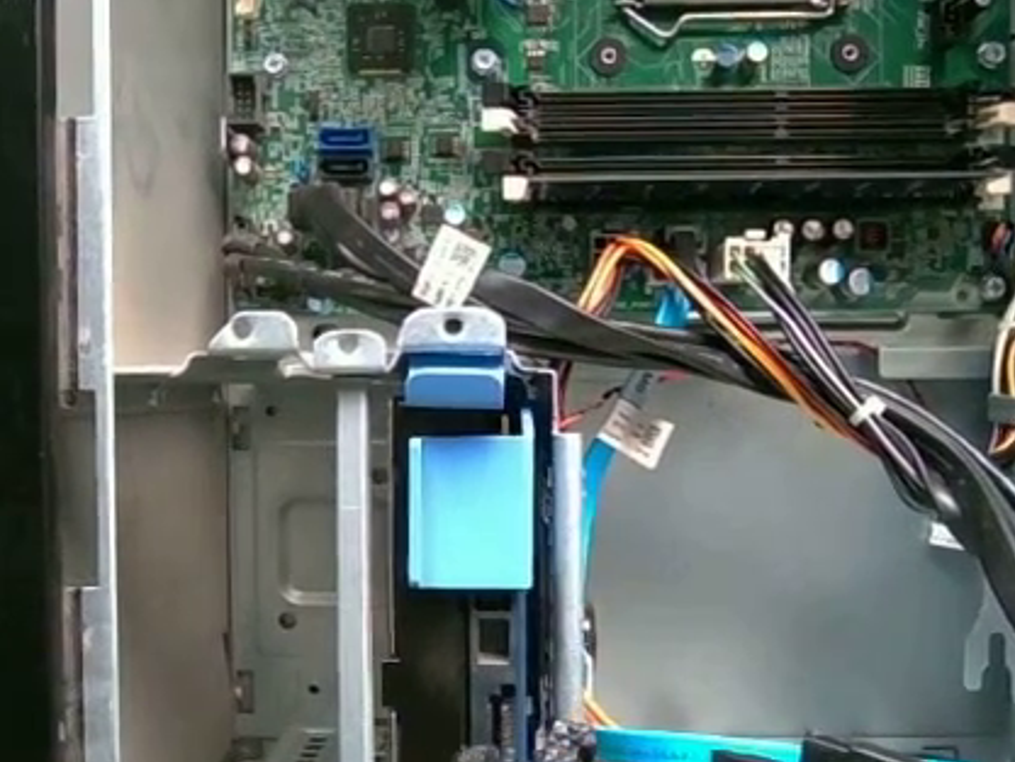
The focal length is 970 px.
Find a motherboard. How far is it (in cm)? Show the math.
Pixel: (716, 35)
Edges: (232, 69), (1008, 69)
Apparent size = 1008 - 232 = 776 px
Actual size ≈ 24.2 cm
Distance from the camera = focal length * actual size / apparent size = 970 * 24.2 / 776 = 30.2 cm
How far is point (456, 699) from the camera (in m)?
0.169
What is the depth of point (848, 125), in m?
0.291
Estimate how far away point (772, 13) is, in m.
0.295
